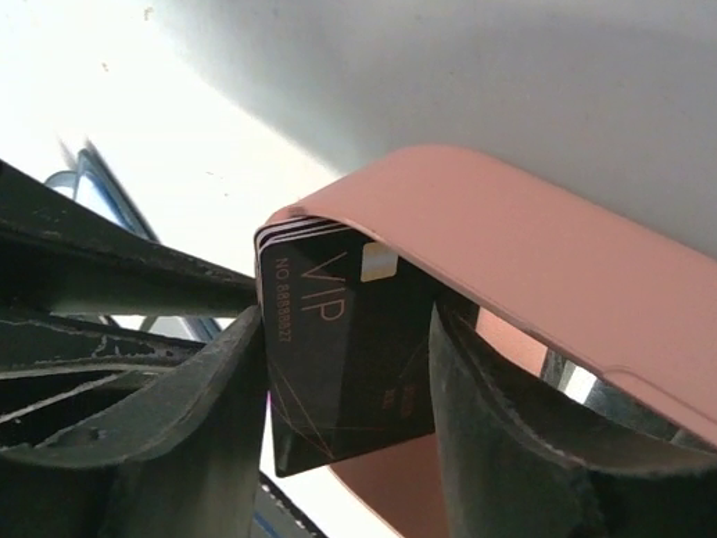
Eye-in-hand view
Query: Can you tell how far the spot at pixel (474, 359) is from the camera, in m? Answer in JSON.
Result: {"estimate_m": 0.106}
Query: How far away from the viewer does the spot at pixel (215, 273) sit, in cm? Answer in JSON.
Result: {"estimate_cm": 15.5}
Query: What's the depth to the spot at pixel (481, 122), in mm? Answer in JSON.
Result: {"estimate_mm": 132}
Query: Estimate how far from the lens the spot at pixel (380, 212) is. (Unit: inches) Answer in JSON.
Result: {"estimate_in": 4.6}
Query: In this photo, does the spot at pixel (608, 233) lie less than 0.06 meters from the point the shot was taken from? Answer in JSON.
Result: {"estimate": false}
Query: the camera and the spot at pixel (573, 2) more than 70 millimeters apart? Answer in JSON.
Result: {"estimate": true}
